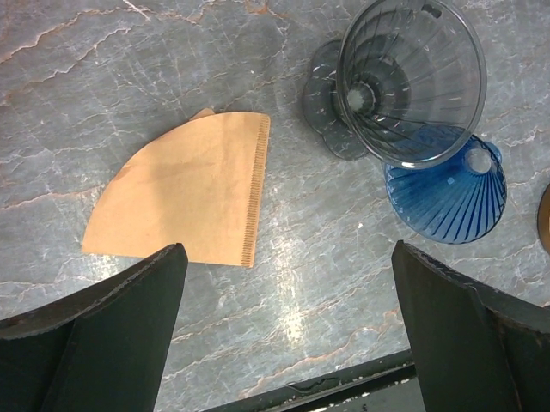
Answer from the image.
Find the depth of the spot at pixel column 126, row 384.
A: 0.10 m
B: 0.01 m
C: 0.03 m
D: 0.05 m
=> A
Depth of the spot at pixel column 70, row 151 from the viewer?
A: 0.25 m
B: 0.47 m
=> A
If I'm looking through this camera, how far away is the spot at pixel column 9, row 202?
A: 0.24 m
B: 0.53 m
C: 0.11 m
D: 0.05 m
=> A
